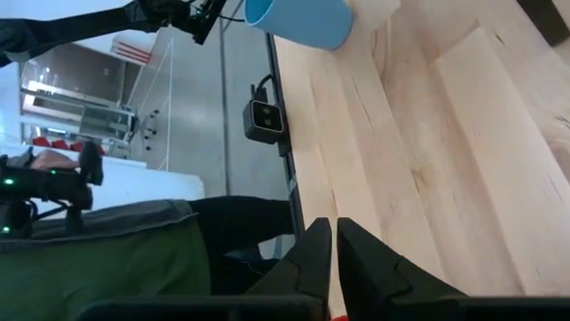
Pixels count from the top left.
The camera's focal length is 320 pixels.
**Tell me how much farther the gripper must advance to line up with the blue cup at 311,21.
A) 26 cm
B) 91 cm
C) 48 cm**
A

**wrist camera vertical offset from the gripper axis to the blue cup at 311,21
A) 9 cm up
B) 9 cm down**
A

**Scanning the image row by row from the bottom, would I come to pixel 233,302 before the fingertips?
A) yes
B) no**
A

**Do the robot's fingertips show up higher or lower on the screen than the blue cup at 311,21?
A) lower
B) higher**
A

